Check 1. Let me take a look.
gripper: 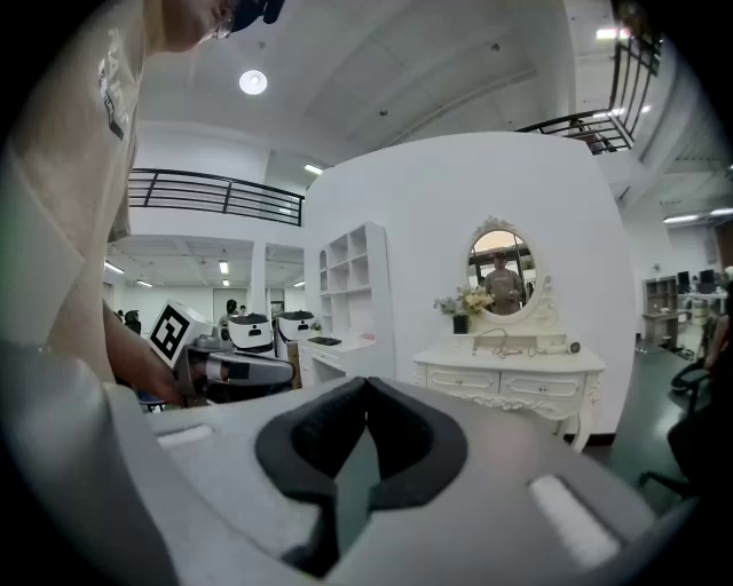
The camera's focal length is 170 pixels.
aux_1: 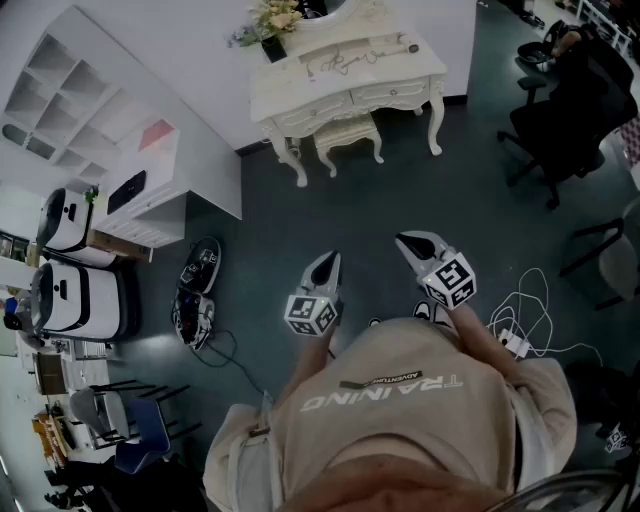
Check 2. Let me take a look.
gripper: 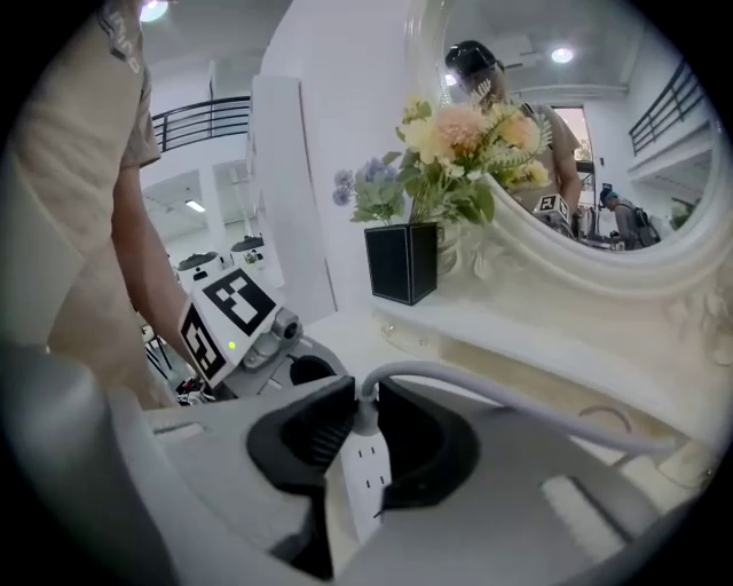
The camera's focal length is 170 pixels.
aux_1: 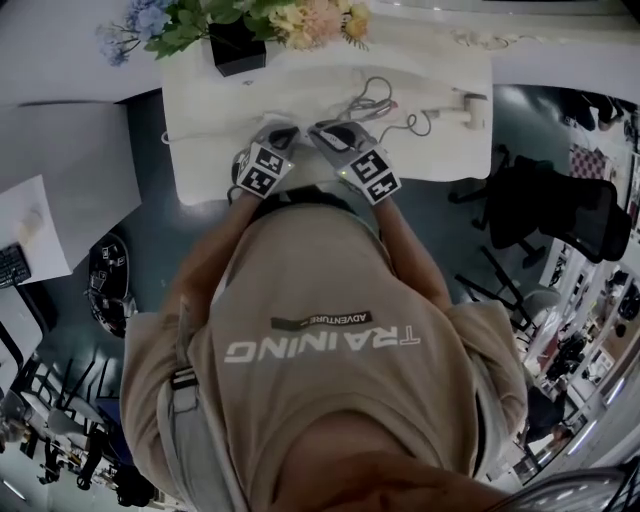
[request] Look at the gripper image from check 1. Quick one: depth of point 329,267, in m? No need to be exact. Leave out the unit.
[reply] 2.1
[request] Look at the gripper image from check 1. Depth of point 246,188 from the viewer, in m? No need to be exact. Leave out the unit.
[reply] 2.8
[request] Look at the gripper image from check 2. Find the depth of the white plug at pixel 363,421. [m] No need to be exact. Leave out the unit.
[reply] 0.1
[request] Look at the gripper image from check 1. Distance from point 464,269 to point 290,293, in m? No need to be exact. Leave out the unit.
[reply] 4.9
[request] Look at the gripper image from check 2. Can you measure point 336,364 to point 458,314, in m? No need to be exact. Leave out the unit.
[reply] 0.2
